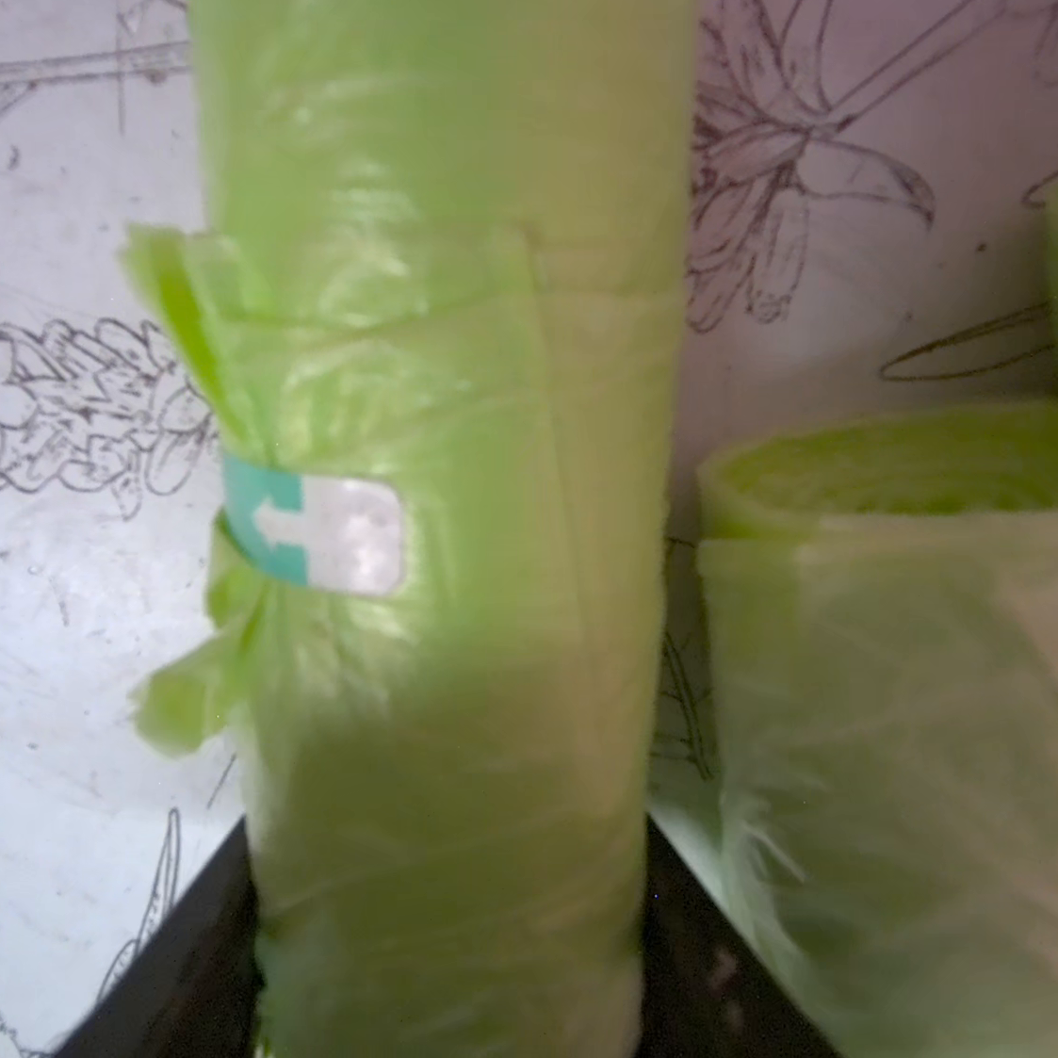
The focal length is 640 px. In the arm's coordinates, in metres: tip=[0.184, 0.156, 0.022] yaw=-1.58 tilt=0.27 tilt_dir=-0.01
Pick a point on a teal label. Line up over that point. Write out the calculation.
Teal label: at (313, 542)
Going straight down, the gripper lands at: (444, 765)
Error right in the image: about -0.012 m
Error up in the image: about 0.052 m
Image right, in the arm's axes = (cos(yaw), sin(yaw)) = (cos(-1.58), sin(-1.58)) = (-0.009, -1.000)
Image up, in the arm's axes = (-sin(yaw), cos(yaw)) = (1.000, -0.009)
Move = error right * image right + error up * image up = -0.012 * (-0.009, -1.000) + 0.052 * (1.000, -0.009) = (0.052, 0.012) m
Target = tip + move = (0.184, 0.156) + (0.052, 0.012) = (0.236, 0.168) m
Length of the move = sqrt(0.052^2 + 0.012^2) = 0.053 m
Lined up before the move (within 0.02 m)? 0.053 >= 0.02, so no
